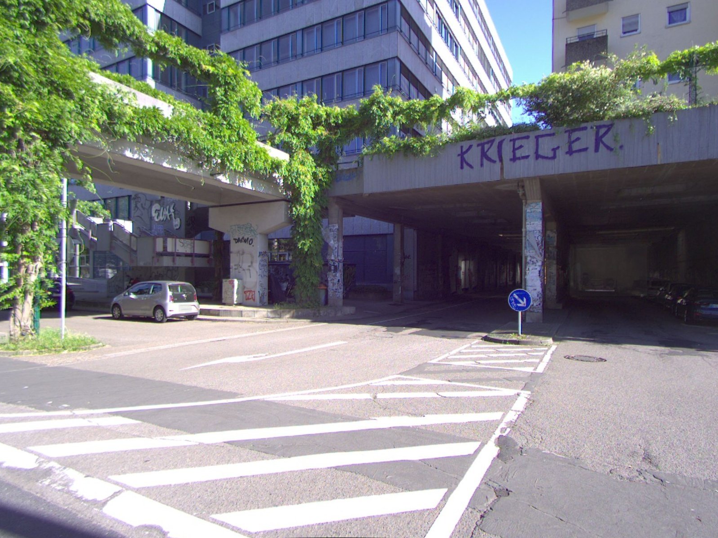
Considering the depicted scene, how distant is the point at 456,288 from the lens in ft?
127

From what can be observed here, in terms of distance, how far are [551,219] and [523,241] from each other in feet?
24.2

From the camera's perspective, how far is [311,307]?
1799 centimetres

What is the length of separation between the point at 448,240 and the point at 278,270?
15435mm

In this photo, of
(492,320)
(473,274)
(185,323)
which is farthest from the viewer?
(473,274)

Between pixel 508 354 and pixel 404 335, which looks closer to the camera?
pixel 508 354

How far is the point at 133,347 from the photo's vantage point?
9885 mm

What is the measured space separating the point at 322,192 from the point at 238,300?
19.2 feet

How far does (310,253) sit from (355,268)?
503 inches

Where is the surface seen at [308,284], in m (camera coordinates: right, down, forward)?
(-2.10, 0.62, 18.36)

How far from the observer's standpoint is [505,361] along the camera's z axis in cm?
886

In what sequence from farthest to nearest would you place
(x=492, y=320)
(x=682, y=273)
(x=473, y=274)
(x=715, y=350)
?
(x=473, y=274) > (x=682, y=273) > (x=492, y=320) > (x=715, y=350)

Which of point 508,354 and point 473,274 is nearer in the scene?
point 508,354

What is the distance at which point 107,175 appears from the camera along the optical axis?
49.8 feet

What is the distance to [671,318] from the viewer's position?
62.1 feet

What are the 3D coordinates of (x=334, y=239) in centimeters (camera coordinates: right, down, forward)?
(-112, -128, 1974)

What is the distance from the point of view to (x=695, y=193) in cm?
1924

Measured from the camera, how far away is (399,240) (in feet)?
86.7

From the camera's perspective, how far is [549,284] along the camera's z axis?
2261cm

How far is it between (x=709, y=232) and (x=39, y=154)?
2971cm

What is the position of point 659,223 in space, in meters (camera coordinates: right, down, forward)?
(20.75, -3.04, 31.45)

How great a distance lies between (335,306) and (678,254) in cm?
2725
